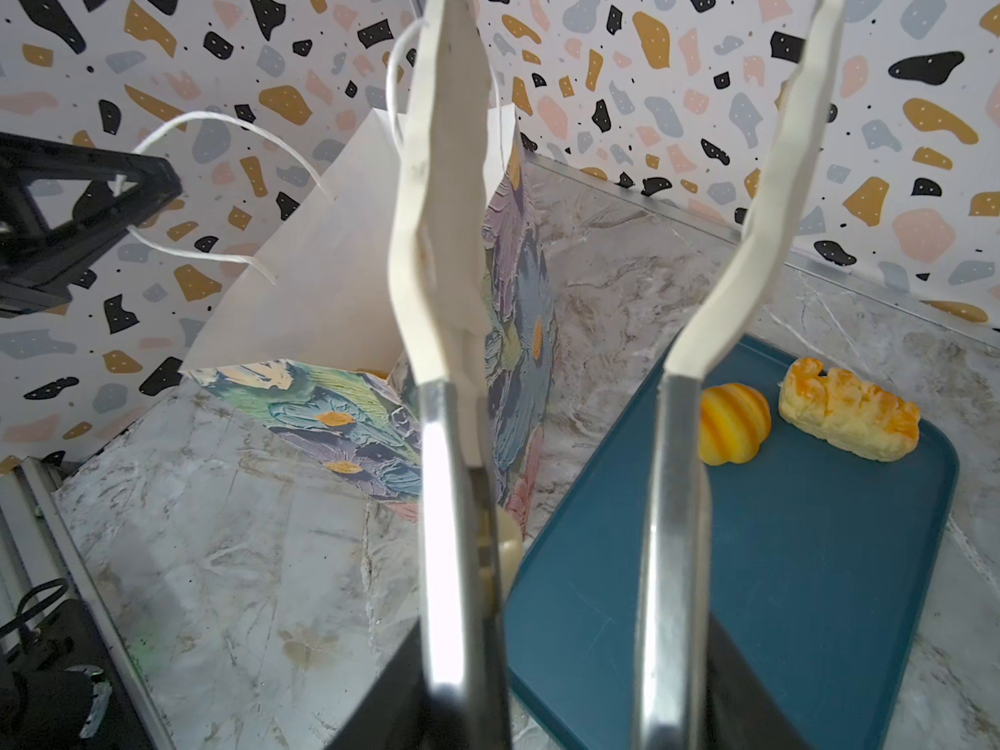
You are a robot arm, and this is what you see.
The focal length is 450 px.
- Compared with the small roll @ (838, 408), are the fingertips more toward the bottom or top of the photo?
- Bottom
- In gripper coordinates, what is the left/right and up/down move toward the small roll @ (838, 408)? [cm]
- 23.8 centimeters to the right, 13.1 centimeters down
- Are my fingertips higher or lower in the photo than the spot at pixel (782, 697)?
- Higher
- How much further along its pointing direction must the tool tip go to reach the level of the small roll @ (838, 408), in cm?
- Roughly 27.0 centimeters
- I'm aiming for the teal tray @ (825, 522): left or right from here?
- Right
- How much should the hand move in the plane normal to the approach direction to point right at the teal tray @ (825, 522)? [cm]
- 22.1 centimeters to the right, 20.8 centimeters down
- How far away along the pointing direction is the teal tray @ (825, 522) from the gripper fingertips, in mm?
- Roughly 221 millimeters
